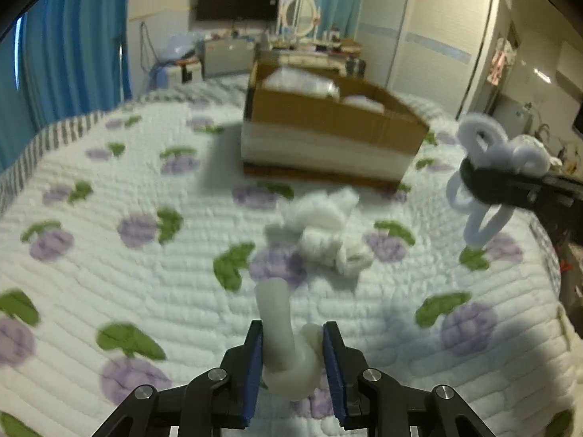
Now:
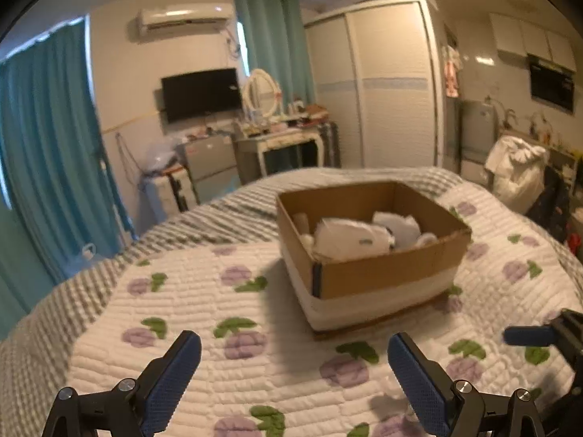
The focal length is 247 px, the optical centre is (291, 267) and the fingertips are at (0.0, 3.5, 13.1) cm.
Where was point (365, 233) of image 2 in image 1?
[311, 82]
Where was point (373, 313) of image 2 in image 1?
[301, 159]
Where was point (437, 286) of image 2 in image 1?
[382, 169]
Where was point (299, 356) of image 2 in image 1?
[221, 177]
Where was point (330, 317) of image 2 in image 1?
[258, 148]
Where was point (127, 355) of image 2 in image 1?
[82, 166]
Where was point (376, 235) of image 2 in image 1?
[321, 86]
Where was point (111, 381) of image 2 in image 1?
[60, 180]
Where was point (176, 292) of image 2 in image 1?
[144, 128]
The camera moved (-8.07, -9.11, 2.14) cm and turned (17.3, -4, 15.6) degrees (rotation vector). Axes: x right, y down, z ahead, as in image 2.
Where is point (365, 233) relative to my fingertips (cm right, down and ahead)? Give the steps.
Same point in image 1: (311, 82)
Lens distortion: too large to triangulate
Depth by eye ~ 24.3 cm
Right of the camera ~ 7.5 cm
Down from the camera ~ -3.4 cm
From the fingertips = (right, down, depth) - fingertips = (7.5, -3.4, 24.3) - (0.0, 3.5, 13.1) = (7.5, -6.9, 11.2) cm
Between the fingers? no
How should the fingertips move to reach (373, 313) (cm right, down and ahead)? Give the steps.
Same point in image 1: (301, 159)
Lens distortion: too large to triangulate
Depth by eye ~ 25.6 cm
Right of the camera ~ 8.9 cm
Down from the camera ~ 5.1 cm
From the fingertips = (right, down, depth) - fingertips = (8.9, 5.1, 25.6) - (0.0, 3.5, 13.1) = (8.9, 1.6, 12.5) cm
Between the fingers? no
